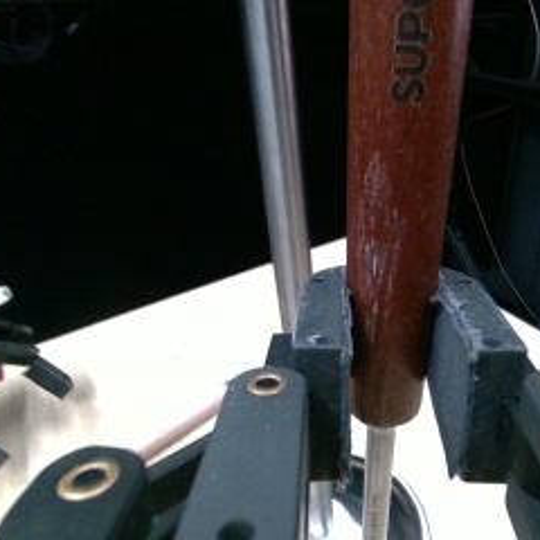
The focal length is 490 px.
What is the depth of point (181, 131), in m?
1.112
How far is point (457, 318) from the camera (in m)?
0.081
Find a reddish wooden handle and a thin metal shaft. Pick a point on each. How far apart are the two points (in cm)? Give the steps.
Reddish wooden handle: at (408, 32), depth ~ 6.9 cm
Thin metal shaft: at (381, 435), depth ~ 10.9 cm
Gap across the image ~ 7.1 cm
Depth gap = 10.9 - 6.9 = 4.0 cm
Distance = sqrt(gap across the image**2 + depth gap**2) = sqrt(7.1**2 + 4.0**2) = 8.1 cm
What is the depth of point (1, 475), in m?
0.394
